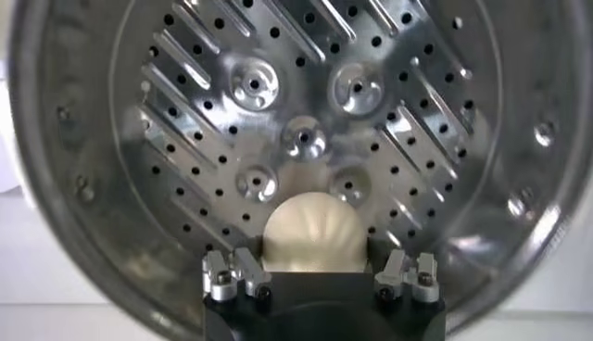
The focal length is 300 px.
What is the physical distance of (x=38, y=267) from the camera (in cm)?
43.3

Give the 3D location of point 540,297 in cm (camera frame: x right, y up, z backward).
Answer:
(35.0, -18.3, -43.8)

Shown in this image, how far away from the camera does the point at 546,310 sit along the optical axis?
0.445m

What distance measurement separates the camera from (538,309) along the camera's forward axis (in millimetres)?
445

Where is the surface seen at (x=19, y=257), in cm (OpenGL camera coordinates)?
(-39.7, -12.1, -42.7)

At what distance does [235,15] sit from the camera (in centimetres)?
21.5

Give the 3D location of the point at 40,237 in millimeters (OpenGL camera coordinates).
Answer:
(-358, -91, -415)

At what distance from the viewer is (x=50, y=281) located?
441 millimetres

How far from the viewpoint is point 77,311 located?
0.451m

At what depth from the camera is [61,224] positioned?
185 millimetres

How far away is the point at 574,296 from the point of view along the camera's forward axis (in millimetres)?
434

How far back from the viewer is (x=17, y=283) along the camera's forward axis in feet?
1.456
